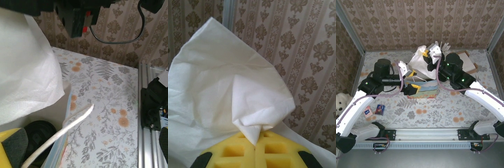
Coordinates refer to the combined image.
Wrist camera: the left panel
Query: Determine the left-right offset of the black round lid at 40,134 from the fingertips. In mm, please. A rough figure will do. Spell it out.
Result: Left: one hundred fourteen millimetres.
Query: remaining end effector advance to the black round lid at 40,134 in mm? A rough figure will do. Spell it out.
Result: One hundred fifty-two millimetres.
